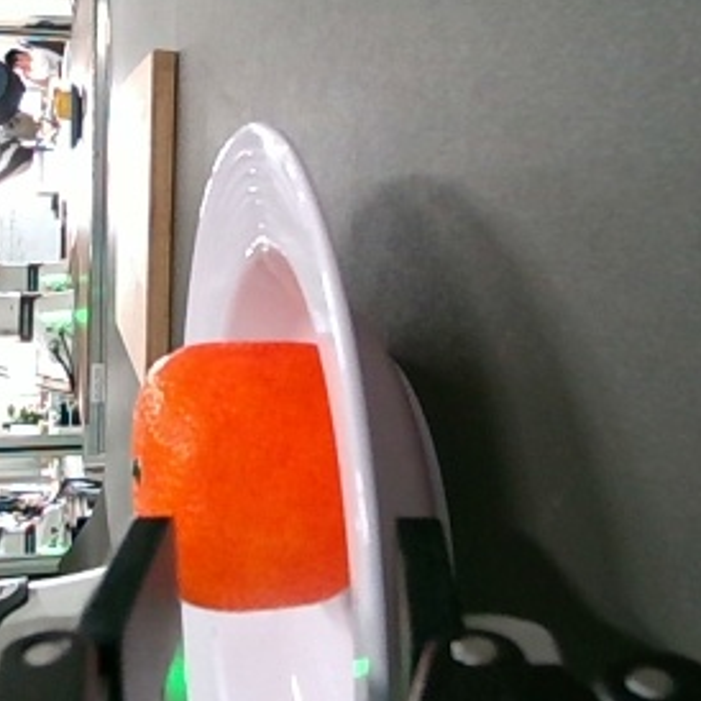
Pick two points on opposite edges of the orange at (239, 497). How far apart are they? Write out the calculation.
Physical span ≈ 5.4 cm
Edge pixels: (228, 344), (248, 609)
Span in the image = sqrt((248 - 228)^2 + (609 - 344)^2) = 266 px
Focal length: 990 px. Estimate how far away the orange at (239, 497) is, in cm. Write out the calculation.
Distance = focal length * physical span / span in the image = 990 * 5.4 / 266 = 20.1 cm
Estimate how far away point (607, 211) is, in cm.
15.6
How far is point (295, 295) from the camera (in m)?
0.260
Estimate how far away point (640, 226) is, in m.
0.148
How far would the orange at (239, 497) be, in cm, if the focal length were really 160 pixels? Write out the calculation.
Distance = focal length * physical span / span in the image = 160 * 5.4 / 266 = 3.2 cm
